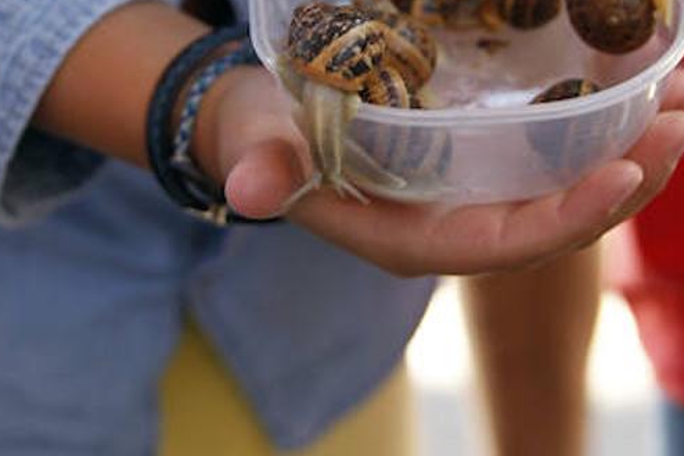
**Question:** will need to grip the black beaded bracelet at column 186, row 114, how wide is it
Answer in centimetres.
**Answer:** roughly 4.8 cm

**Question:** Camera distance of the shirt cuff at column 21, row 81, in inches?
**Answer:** About 30.0 in.

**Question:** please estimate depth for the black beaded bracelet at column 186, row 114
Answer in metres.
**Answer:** It's 0.754 m away.

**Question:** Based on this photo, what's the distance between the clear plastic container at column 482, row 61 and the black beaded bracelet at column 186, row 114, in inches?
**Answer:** Straight line: 4.4 in.

